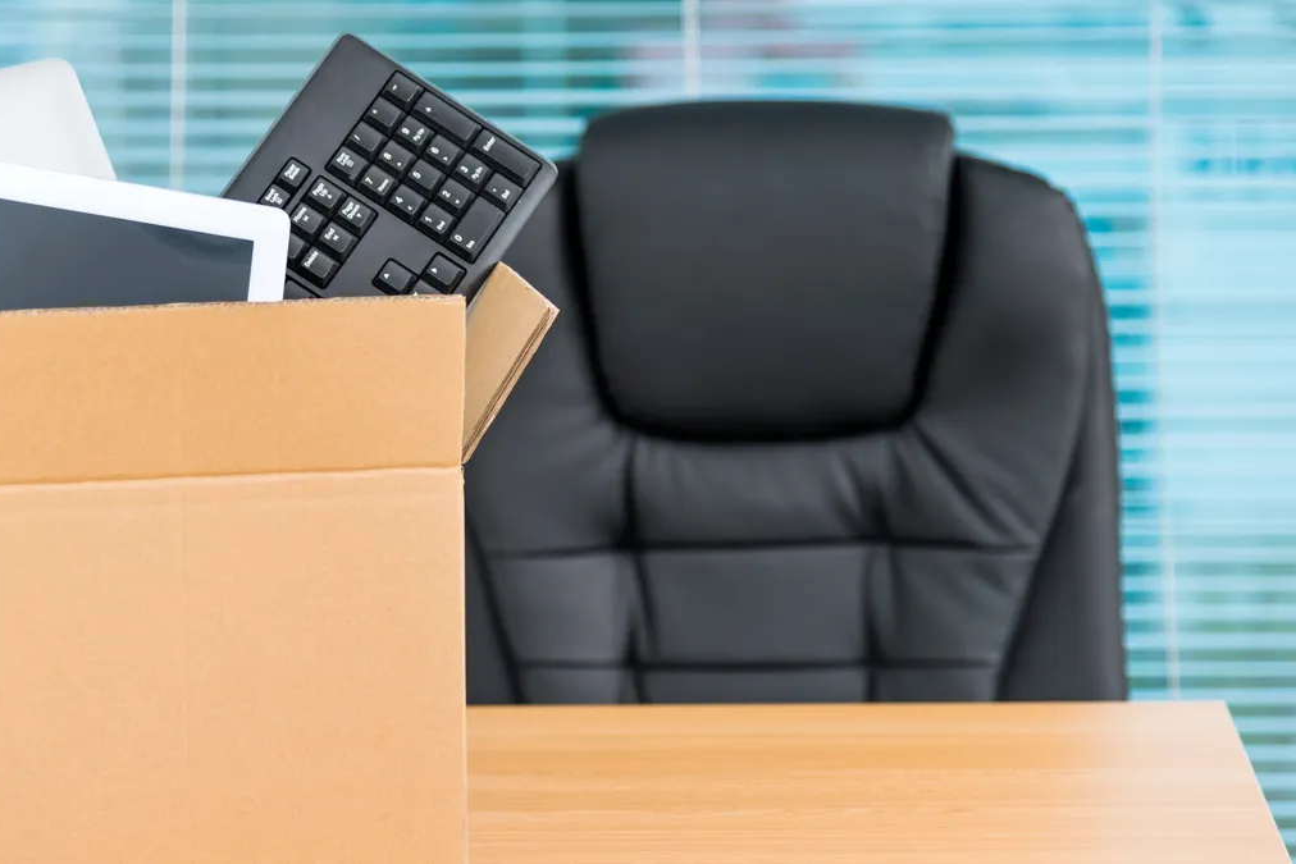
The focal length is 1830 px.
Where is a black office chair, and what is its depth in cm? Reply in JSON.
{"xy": [799, 426], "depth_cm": 155.8}
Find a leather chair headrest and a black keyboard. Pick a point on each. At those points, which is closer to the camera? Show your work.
Leather chair headrest: pixel (762, 261), depth: about 151.3 cm
Black keyboard: pixel (389, 183), depth: about 105.9 cm
Depths: 105.9 < 151.3
Closer to the camera: black keyboard
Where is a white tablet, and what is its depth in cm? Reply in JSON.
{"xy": [91, 242], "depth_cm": 90.8}
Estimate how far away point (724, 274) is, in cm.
151.6
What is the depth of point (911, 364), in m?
1.526
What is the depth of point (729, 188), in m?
1.519
